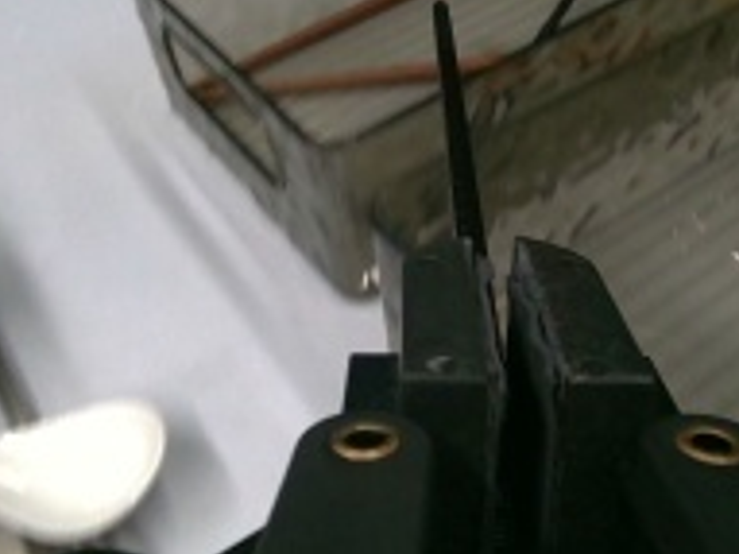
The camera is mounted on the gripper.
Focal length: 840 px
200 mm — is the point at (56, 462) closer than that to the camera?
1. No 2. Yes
1
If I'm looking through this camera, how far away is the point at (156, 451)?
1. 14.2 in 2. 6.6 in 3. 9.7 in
3
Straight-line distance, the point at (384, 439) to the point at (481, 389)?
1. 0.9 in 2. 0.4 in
2
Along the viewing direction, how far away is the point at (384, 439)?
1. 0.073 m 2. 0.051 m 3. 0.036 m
1
